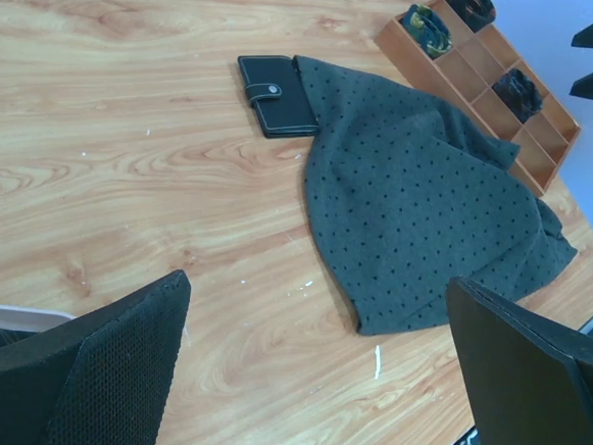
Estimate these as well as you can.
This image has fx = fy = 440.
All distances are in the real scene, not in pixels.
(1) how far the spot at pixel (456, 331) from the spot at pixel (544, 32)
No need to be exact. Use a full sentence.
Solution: A string stretched from the spot at pixel (456, 331) to the spot at pixel (544, 32) would measure 34 inches.
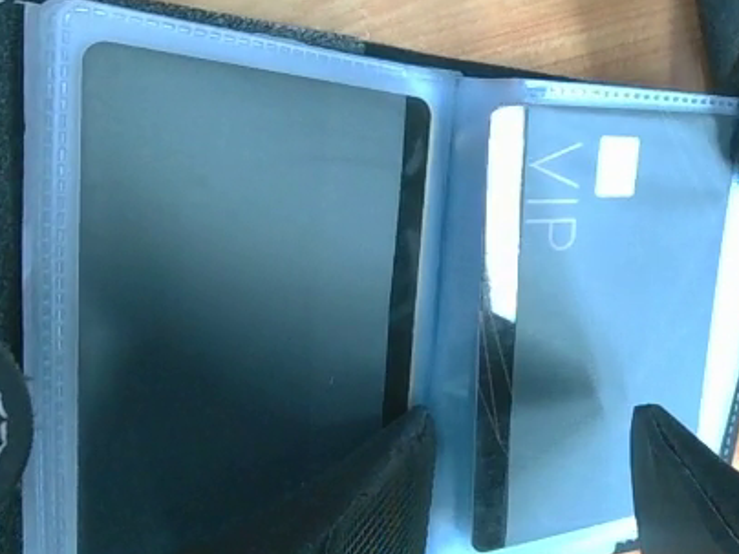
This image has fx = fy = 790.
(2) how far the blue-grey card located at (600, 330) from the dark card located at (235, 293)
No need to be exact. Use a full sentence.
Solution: A string stretched from the blue-grey card located at (600, 330) to the dark card located at (235, 293) would measure 3 inches.
